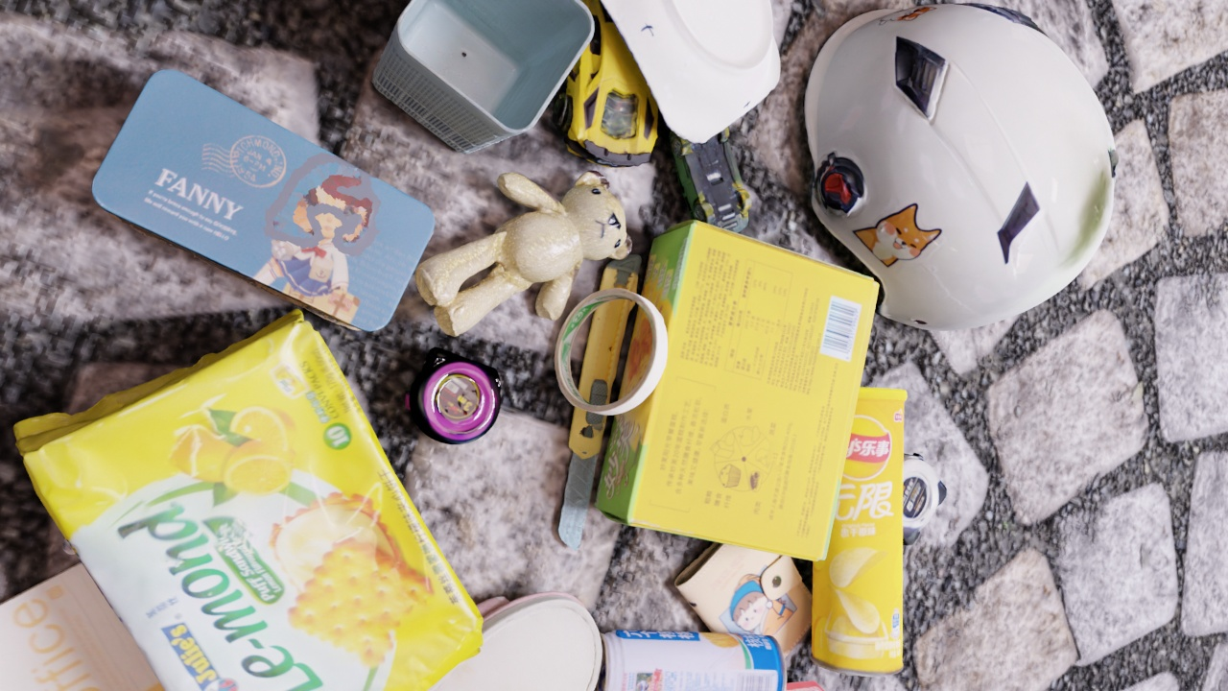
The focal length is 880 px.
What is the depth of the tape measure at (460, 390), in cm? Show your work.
Opposite edges: (410, 386), (497, 418)
Actual size parallel to the image plane ≈ 6.0 cm
Size in the image = √((497 − 410)² + (418 − 386)²) = 93 px
Distance = focal length × actual size / size in the image = 880 × 6.0 / 93 = 56.8 cm
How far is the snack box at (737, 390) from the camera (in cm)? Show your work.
Opposite edges: (767, 244), (707, 540)
Actual size parallel to the image plane ≈ 21.7 cm
Size in the image = √((767 − 707)² + (540 − 244)²) = 302 px
Distance = focal length × actual size / size in the image = 880 × 21.7 / 302 = 63.2 cm
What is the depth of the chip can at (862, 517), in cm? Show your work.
Opposite edges: (860, 388), (857, 674)
Actual size parallel to the image plane ≈ 22.2 cm
Size in the image = √((860 − 857)² + (674 − 388)²) = 286 px
Distance = focal length × actual size / size in the image = 880 × 22.2 / 286 = 68.3 cm
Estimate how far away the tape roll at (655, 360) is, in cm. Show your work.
Opposite edges: (610, 288), (610, 416)
Actual size parallel to the image plane ≈ 8.6 cm
Size in the image = 416 − 288 = 128 px
Distance = focal length × actual size / size in the image = 880 × 8.6 / 128 = 59.1 cm
